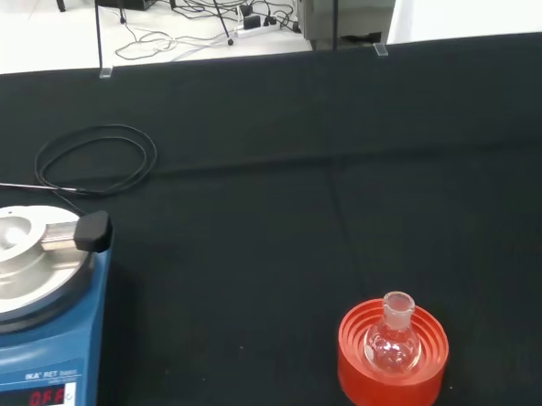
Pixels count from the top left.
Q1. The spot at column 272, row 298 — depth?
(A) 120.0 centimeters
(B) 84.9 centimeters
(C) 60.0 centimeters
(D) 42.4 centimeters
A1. (C) 60.0 centimeters

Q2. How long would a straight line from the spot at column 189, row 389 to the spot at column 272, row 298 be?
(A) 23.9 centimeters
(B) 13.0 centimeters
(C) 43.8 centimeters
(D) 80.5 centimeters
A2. (B) 13.0 centimeters

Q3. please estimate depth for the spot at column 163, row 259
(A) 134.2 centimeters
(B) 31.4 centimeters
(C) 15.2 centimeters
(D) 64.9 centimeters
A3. (D) 64.9 centimeters

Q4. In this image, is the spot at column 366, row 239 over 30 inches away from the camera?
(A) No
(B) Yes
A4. (A) No

